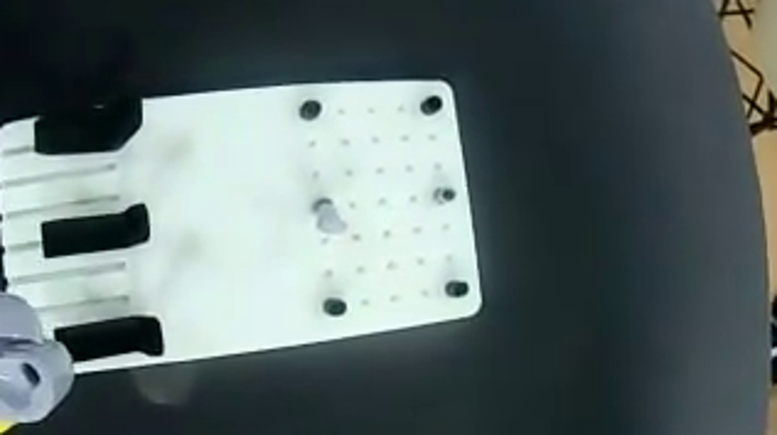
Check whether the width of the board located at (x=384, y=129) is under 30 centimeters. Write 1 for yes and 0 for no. 1
